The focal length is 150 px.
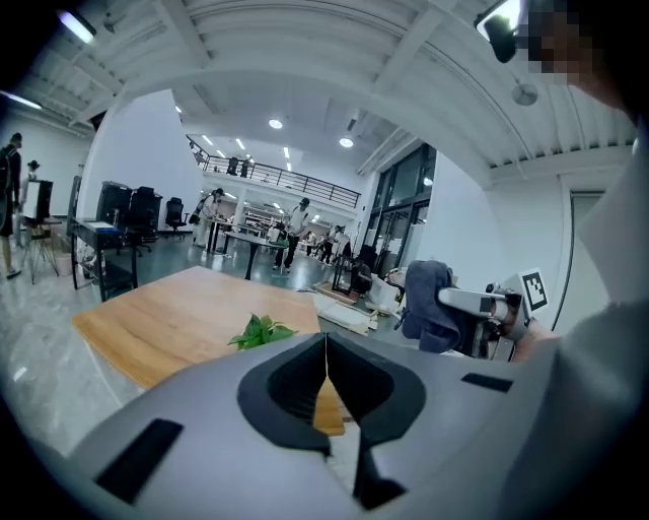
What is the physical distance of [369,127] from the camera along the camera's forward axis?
431.8cm

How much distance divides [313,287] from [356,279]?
90.6 cm

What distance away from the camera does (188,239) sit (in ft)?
12.24

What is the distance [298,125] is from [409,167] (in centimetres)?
458.0

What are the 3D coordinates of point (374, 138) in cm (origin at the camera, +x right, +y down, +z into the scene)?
(189.7, -451.4, 473.2)

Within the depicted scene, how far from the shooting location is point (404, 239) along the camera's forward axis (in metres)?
3.78

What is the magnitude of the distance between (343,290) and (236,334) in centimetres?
257.7

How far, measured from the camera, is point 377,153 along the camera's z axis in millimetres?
4894

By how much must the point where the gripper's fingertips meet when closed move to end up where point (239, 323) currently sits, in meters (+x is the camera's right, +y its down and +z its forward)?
(-0.408, 0.254, 0.533)

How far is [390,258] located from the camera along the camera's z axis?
4219 mm

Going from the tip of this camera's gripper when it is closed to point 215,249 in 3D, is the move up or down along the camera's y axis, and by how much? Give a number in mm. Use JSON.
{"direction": "up", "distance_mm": 291}

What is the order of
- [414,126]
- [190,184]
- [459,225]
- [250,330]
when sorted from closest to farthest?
[250,330]
[414,126]
[459,225]
[190,184]

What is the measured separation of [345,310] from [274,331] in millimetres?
1975

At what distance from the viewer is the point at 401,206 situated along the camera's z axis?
164.35 inches

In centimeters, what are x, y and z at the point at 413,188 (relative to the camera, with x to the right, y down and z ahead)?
(260.6, -206.1, 388.6)

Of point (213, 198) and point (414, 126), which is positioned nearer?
point (414, 126)

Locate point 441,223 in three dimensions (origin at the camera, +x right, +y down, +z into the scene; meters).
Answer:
(2.154, -0.639, 2.373)

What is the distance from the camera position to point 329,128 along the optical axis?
4.91m

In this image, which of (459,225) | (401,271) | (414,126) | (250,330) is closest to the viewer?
(250,330)

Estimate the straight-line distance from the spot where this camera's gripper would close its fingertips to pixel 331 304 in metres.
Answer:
2.27

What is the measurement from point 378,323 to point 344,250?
389.8 cm

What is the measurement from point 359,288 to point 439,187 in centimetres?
271.8

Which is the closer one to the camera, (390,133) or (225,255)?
(225,255)

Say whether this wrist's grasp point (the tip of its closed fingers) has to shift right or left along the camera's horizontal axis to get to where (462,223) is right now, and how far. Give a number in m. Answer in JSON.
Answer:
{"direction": "right", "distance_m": 2.237}

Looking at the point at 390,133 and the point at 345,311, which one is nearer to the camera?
the point at 345,311

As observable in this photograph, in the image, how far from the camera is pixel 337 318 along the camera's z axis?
1.87m

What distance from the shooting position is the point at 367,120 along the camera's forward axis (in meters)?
4.03
